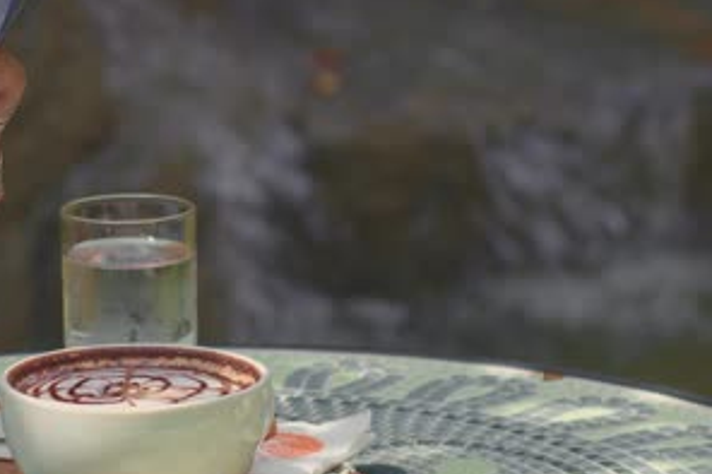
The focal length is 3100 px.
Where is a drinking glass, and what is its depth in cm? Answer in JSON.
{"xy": [128, 270], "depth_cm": 141.2}
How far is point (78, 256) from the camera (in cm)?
141.5
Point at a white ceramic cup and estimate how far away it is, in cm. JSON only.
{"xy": [135, 431], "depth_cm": 121.1}
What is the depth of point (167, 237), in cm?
141.6
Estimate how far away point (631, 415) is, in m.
1.41
